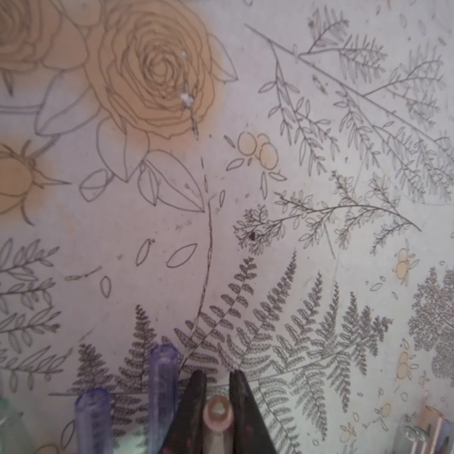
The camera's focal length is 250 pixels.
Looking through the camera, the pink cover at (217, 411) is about seven centimetres away.
